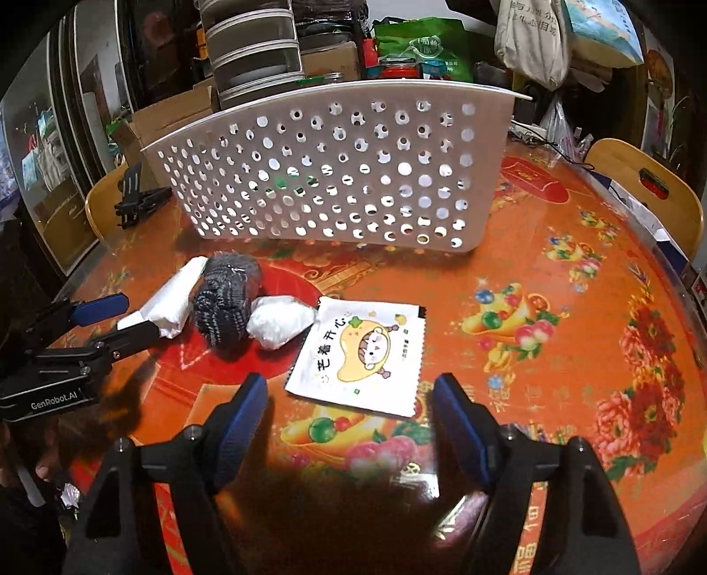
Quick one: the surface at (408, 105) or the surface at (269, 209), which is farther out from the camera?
I think the surface at (269, 209).

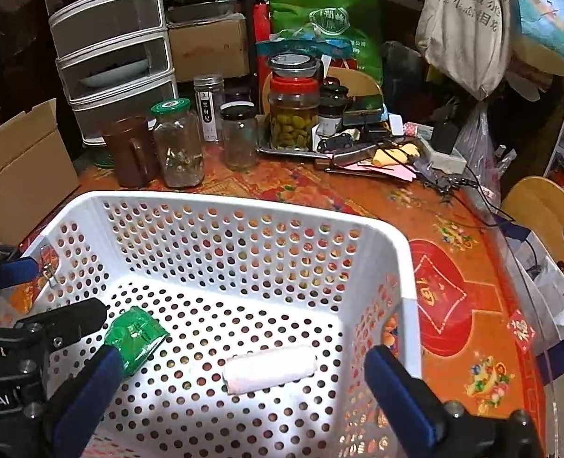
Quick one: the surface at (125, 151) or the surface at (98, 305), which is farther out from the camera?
I think the surface at (125, 151).

